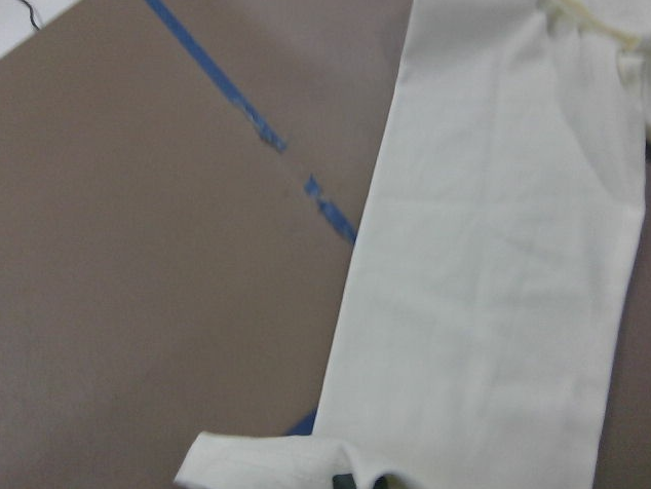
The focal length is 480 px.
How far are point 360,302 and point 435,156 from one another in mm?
104

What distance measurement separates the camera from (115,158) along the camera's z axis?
1.167 feet

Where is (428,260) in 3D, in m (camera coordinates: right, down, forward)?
(0.060, 0.009, 0.276)

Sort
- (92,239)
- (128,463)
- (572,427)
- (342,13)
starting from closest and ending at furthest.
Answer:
(572,427), (128,463), (92,239), (342,13)

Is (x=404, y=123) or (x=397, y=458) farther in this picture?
(x=404, y=123)

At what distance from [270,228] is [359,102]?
0.108 meters

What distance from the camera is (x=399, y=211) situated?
29.2cm

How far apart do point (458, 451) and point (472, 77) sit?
0.754 ft

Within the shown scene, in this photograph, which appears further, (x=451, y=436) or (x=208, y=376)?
(x=208, y=376)

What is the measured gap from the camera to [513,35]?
1.053 ft

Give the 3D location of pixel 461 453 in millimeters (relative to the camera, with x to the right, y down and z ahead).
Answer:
(67, 103, 235)

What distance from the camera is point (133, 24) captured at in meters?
0.406

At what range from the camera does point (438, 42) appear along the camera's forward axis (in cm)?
33.2

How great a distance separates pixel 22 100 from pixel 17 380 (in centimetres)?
23.7

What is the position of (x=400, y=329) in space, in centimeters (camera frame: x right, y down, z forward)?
(4.2, 4.7, 26.5)

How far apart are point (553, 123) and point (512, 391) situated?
0.163 metres

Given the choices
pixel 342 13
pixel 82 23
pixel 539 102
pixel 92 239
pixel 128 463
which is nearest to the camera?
pixel 128 463

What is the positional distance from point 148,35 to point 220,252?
216 millimetres

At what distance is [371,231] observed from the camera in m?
0.291

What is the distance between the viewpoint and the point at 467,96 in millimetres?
312

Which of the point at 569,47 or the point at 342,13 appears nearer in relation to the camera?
the point at 569,47

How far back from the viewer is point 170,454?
267 mm

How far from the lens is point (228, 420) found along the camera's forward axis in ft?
0.877
